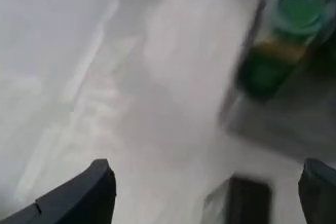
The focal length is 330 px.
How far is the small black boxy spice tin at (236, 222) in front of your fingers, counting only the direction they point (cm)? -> The small black boxy spice tin at (236, 222): 7.8 centimetres.
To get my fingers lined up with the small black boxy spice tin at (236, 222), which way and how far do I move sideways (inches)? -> 1.1 inches to the right or so.
